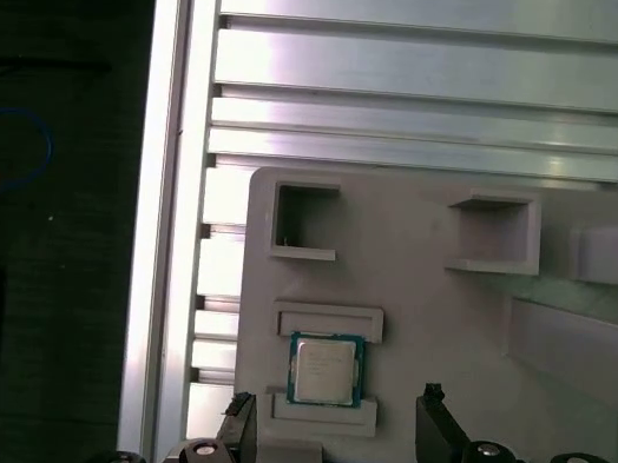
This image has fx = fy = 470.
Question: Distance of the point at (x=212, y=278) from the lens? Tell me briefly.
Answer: The camera sees the point at (x=212, y=278) at a depth of 26.2 centimetres.

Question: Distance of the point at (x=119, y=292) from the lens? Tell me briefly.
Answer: The camera sees the point at (x=119, y=292) at a depth of 111.5 centimetres.

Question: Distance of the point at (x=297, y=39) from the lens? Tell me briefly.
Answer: The camera sees the point at (x=297, y=39) at a depth of 26.6 centimetres.

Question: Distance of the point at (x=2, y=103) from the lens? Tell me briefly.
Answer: The camera sees the point at (x=2, y=103) at a depth of 113.2 centimetres.

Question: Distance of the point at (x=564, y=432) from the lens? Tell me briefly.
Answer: The camera sees the point at (x=564, y=432) at a depth of 25.1 centimetres.

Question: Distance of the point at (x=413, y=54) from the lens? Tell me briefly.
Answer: The camera sees the point at (x=413, y=54) at a depth of 26.5 centimetres.

